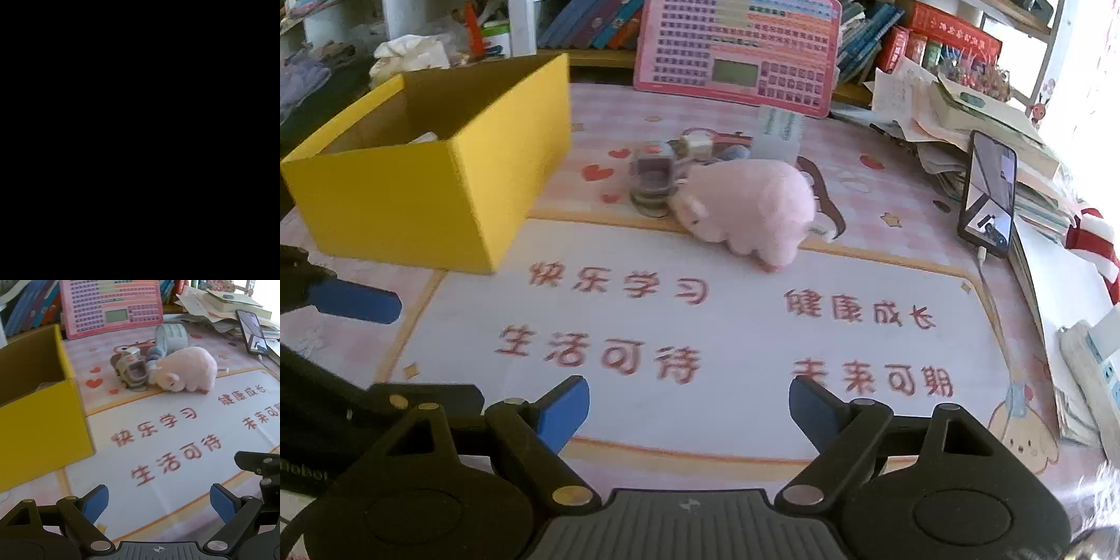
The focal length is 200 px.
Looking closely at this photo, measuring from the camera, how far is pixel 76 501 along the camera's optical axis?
100 millimetres

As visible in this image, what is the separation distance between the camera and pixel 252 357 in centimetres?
48.0

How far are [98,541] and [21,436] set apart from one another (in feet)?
0.542

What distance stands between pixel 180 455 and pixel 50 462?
0.552 ft

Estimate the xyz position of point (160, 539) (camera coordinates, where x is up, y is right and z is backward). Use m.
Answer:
(-0.124, 0.019, -0.181)

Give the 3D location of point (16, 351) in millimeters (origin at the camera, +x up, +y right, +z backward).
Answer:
(129, -226, -297)

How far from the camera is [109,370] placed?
16.07 inches

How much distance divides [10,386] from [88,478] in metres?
0.260

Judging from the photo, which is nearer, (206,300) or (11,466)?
(11,466)

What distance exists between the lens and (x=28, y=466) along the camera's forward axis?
0.211 metres

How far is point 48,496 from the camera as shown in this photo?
0.706ft

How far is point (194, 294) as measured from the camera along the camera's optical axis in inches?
24.97

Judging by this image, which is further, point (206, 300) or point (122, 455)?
point (206, 300)

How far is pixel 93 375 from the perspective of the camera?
395 millimetres

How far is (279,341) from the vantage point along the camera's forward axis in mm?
724

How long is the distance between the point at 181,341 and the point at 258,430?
0.751 feet

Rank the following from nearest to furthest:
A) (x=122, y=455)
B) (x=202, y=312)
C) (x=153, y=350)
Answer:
(x=122, y=455) → (x=153, y=350) → (x=202, y=312)

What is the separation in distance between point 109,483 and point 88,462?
0.137 ft

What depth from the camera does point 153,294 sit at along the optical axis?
0.577 meters

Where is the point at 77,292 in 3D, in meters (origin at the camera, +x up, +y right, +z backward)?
(0.388, -0.198, -0.495)

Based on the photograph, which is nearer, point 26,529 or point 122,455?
point 26,529

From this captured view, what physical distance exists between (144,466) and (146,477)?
15mm

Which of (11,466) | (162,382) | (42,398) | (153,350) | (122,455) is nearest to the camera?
(42,398)
